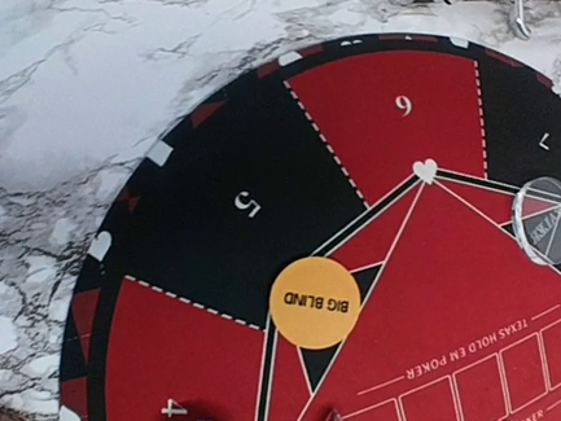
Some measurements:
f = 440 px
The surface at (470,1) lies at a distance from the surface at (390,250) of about 21.1 cm.
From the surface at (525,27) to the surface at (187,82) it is 25.3 cm.
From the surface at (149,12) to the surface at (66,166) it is 10.7 cm.
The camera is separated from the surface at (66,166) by 22.1 cm.
